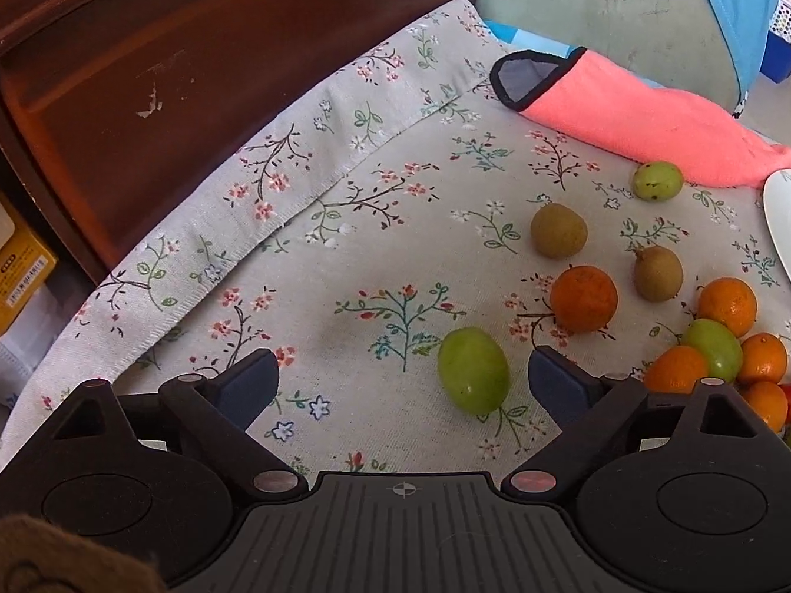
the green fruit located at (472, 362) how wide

~0.027 m

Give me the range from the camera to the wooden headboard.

~0.160 m

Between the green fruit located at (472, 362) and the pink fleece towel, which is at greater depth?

the pink fleece towel

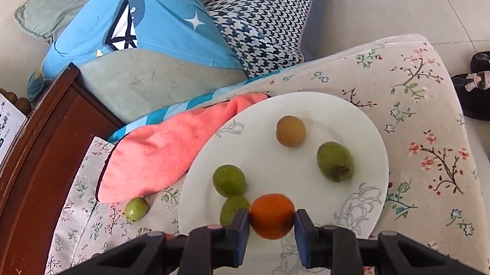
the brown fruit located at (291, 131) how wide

~0.027 m

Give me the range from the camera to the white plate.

~0.291 m

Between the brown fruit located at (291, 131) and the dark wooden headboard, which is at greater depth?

the dark wooden headboard

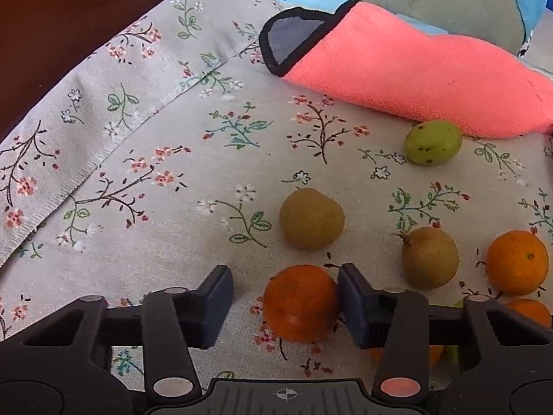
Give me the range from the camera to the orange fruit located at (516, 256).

~0.159 m

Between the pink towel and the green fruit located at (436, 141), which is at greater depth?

the pink towel

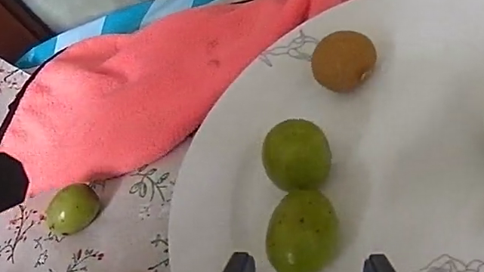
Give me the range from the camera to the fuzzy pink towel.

~0.330 m

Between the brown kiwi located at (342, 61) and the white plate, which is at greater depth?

the brown kiwi

